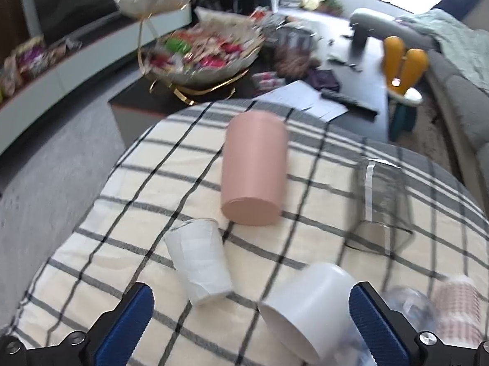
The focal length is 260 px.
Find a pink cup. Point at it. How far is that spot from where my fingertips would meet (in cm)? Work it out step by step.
Where the fingertips would meet: pixel (252, 285), depth ≈ 12.9 cm
Pink cup: pixel (253, 170), depth ≈ 22.9 cm
Forward = object depth - fingertip depth = 22.9 - 12.9 = 10.0 cm
Right of the fingertips ≈ 0.2 cm
Down from the fingertips ≈ -7.7 cm
Total distance = sqrt(forward^2 + right^2 + down^2) = sqrt(10.0^2 + 0.2^2 + (-7.7)^2) = 12.6 cm
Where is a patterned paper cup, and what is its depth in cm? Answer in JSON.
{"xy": [456, 304], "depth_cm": 17.0}
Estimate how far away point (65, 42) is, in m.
0.939
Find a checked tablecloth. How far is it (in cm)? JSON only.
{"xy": [164, 343], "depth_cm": 19.6}
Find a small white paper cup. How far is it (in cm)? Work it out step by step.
Position in the image: (201, 261)
Edge pixels: (186, 220), (215, 299)
Apparent size = sqrt((215 - 186)^2 + (299 - 220)^2) = 84 px
True size ≈ 6.8 cm
Depth = focal length * true size / apparent size = 260 * 6.8 / 84 = 21.0 cm
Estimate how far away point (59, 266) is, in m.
0.223
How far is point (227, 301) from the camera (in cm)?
22.2
